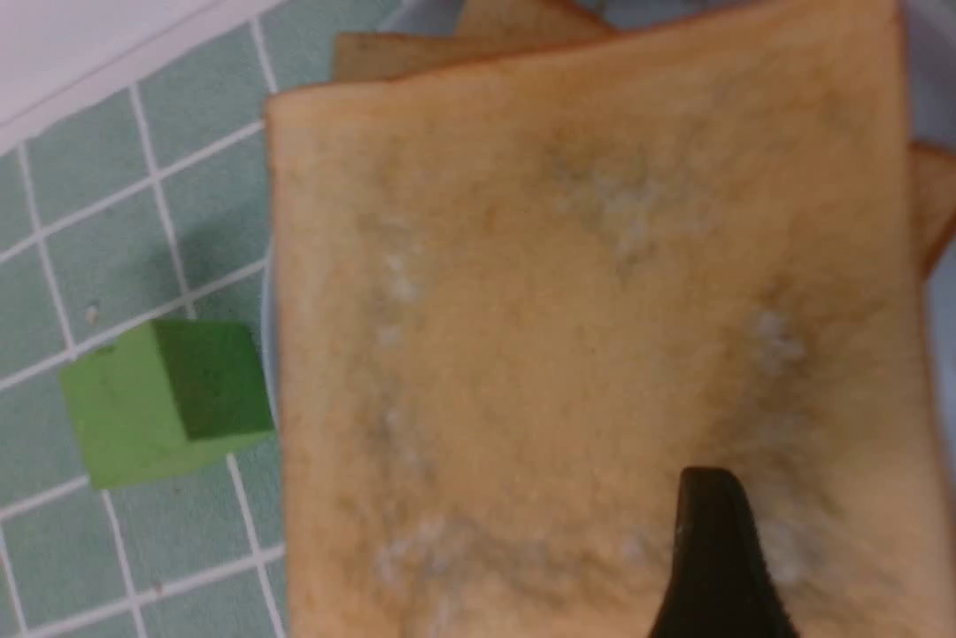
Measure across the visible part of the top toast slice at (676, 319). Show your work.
True span ≈ 12.4 cm
Edges: (278, 319), (927, 319)
Span in pixels = 927 - 278 = 649 px
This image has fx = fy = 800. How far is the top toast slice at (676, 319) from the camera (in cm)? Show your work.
Depth = focal length × true span / span in pixels = 800 × 12.4 / 649 = 15.3 cm
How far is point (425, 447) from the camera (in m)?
0.157
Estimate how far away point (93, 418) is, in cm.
22.0
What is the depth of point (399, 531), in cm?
15.5
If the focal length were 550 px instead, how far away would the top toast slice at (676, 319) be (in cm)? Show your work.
Depth = focal length × true span / span in pixels = 550 × 12.4 / 649 = 10.5 cm
